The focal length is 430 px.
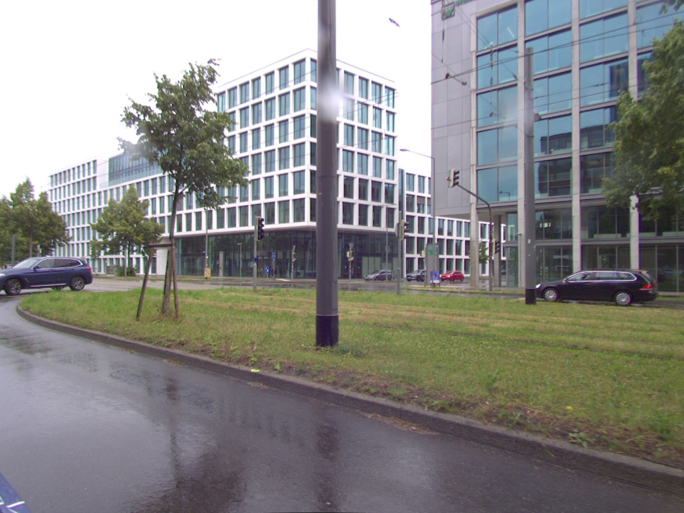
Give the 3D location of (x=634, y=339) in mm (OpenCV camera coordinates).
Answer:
(5505, 1530, 8379)

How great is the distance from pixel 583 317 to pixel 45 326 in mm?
14048

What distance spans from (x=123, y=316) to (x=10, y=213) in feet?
150

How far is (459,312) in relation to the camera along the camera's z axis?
44.9 ft

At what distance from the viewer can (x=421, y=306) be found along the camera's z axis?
15276mm

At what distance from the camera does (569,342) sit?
797 centimetres

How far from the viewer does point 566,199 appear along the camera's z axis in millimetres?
35641

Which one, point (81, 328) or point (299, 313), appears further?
point (299, 313)

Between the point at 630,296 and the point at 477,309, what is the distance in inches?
298

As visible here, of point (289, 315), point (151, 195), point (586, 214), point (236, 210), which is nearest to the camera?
point (289, 315)

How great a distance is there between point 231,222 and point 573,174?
43.0 m

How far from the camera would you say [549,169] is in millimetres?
36589

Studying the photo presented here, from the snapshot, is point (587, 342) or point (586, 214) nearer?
point (587, 342)

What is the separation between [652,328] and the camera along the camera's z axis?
10.1 m

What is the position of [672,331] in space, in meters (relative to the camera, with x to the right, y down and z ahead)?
(7.12, 1.58, 9.63)

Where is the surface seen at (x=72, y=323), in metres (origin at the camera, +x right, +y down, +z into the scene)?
(-5.92, 1.43, 9.05)

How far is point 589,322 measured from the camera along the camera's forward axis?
11630 mm

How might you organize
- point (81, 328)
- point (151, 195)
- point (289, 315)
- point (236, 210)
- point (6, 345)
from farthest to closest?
point (151, 195), point (236, 210), point (289, 315), point (81, 328), point (6, 345)

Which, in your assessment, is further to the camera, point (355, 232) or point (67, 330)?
point (355, 232)

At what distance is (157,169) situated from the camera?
8594mm

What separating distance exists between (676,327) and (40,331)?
1484cm

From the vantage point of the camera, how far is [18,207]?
44146 mm

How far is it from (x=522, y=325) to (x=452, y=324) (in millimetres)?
1631
